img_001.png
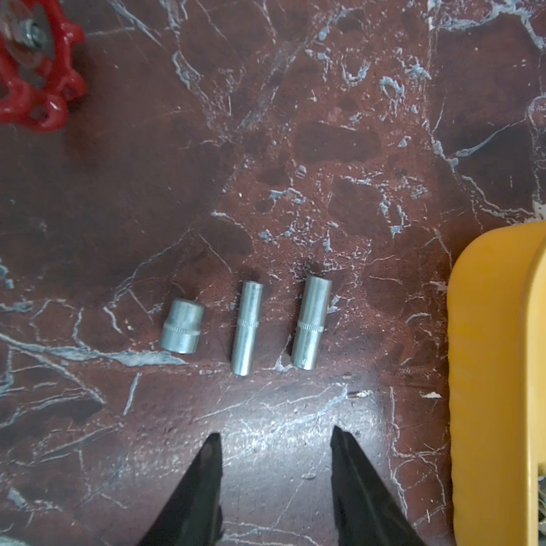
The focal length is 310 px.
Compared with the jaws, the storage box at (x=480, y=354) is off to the right.
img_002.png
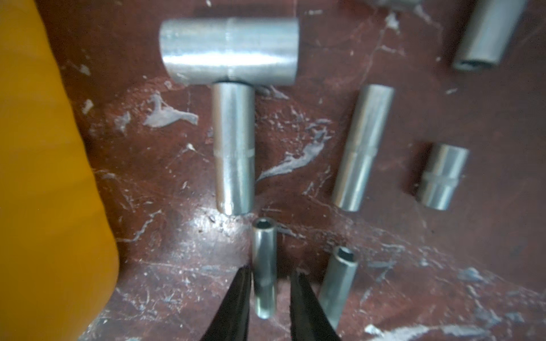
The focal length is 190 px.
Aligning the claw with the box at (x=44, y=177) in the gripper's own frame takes nine centimetres left and five centimetres up.
